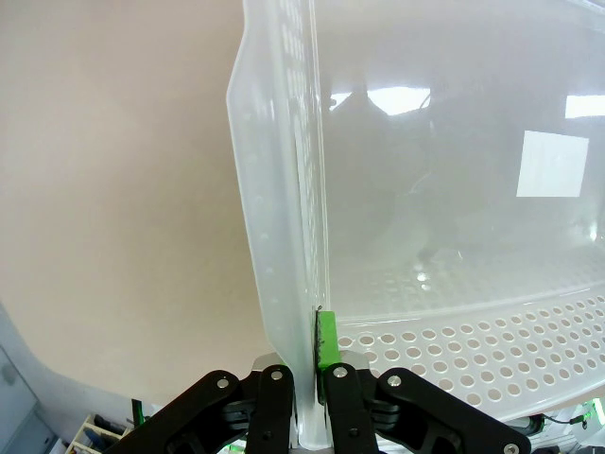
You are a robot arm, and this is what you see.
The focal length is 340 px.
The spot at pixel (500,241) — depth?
It's 18.9 cm away.
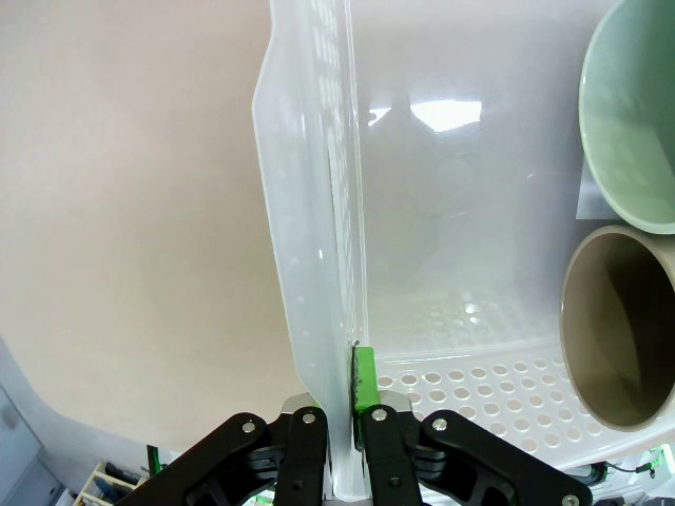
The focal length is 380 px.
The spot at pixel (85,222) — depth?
It's 22.4 cm away.
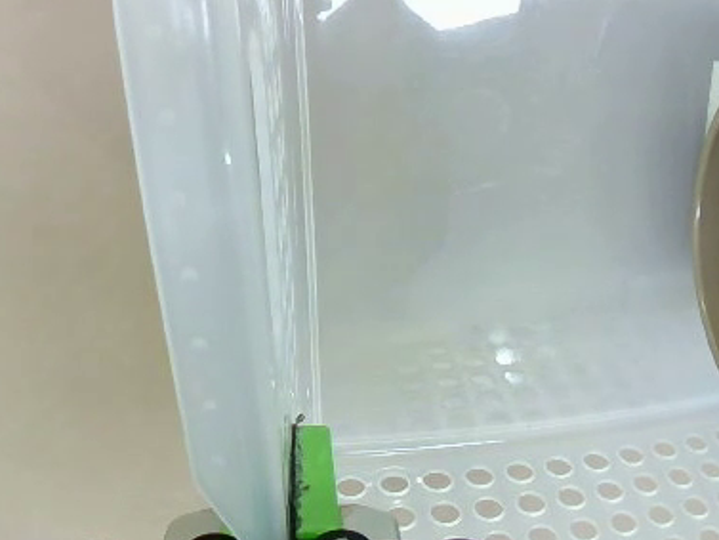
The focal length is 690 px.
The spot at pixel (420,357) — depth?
It's 22.1 cm away.
